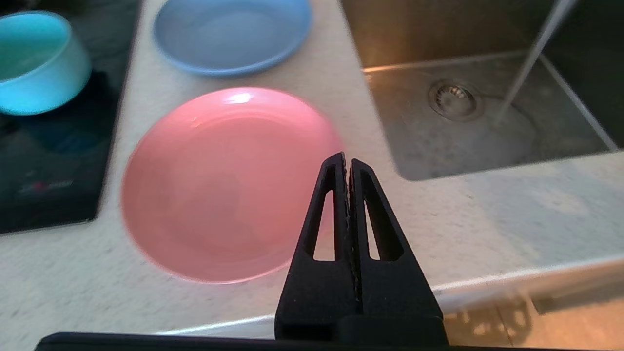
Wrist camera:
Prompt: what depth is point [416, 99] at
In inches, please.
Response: Roughly 26.3 in from the viewpoint.

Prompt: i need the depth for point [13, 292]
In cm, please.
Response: Around 26.3 cm.

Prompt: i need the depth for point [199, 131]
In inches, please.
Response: Around 13.2 in.

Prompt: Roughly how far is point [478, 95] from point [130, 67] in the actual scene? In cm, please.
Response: Somewhere around 64.7 cm.

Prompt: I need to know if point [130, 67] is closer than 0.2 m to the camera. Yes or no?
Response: no

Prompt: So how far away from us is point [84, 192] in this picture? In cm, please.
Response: Somewhere near 30.8 cm.

